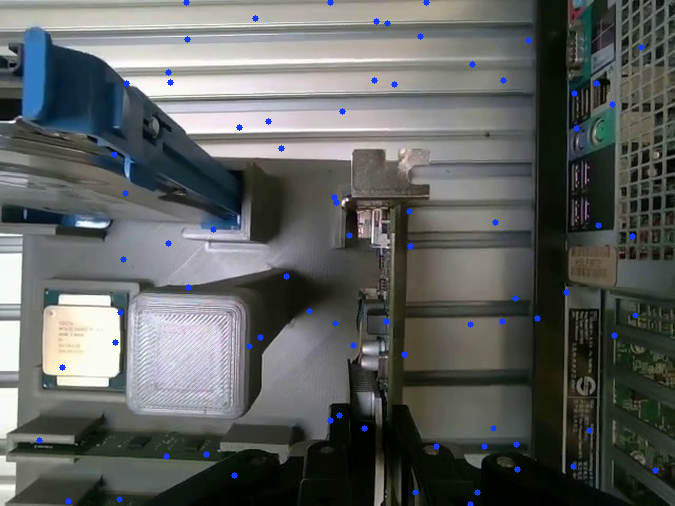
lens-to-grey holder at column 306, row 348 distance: 23 centimeters
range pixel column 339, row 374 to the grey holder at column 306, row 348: 2 centimeters
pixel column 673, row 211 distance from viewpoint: 14 centimeters
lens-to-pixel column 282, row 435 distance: 22 centimeters
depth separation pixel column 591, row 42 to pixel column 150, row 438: 4 centimeters
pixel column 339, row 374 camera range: 23 centimeters
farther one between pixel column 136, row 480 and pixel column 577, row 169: pixel column 136, row 480
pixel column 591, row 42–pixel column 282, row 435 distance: 24 centimeters
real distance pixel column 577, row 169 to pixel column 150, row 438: 26 centimeters
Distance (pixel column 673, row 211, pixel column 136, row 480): 28 centimeters
